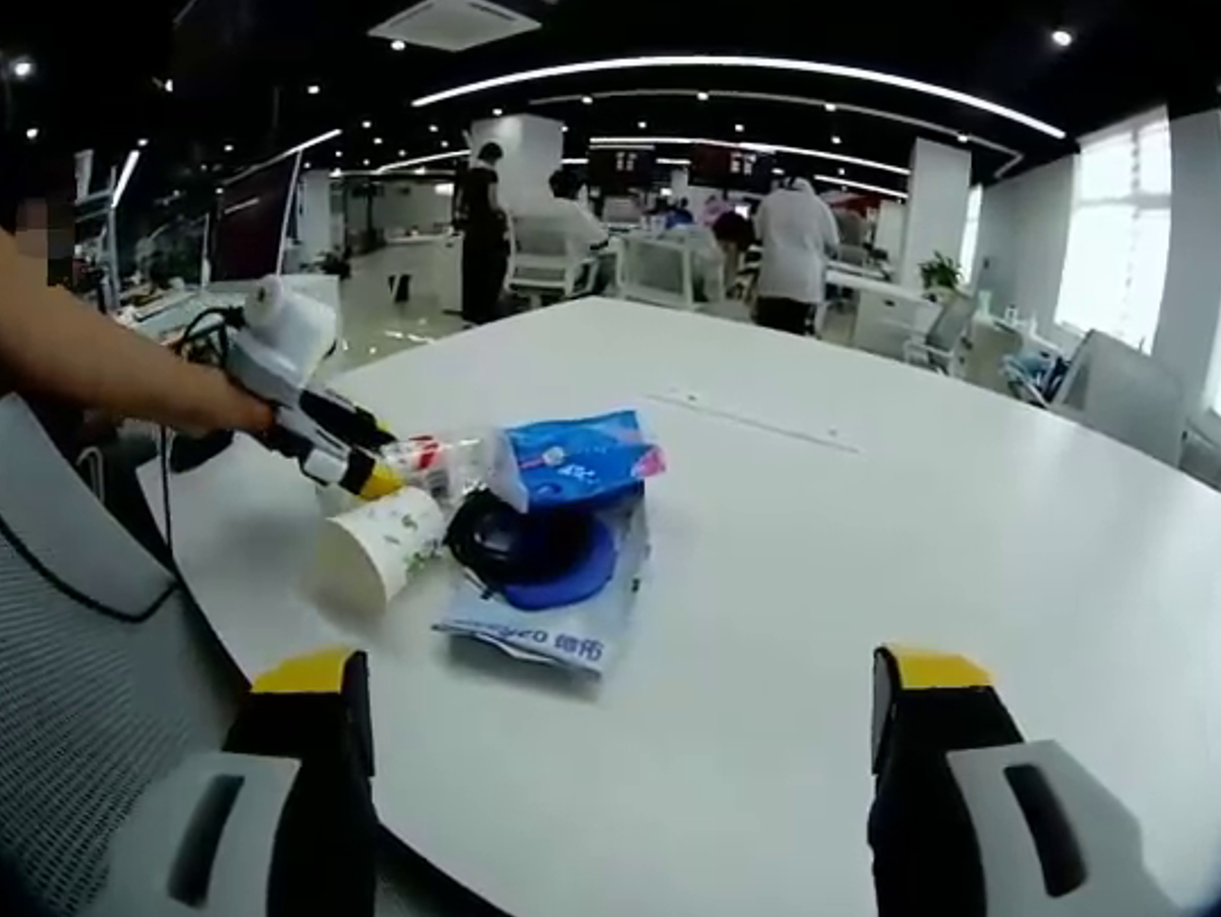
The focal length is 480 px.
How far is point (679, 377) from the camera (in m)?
0.74
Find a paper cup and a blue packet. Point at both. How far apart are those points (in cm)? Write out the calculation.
Paper cup: pixel (373, 548), depth ≈ 26.4 cm
Blue packet: pixel (554, 464), depth ≈ 35.3 cm
Gap across the image ≈ 11.5 cm
Depth gap = 35.3 - 26.4 = 8.9 cm
Straight-line distance = √(gap across the image² + depth gap²) = √(11.5² + 8.9²) = 14.5 cm
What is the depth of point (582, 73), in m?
4.27
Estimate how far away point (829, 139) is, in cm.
471.9
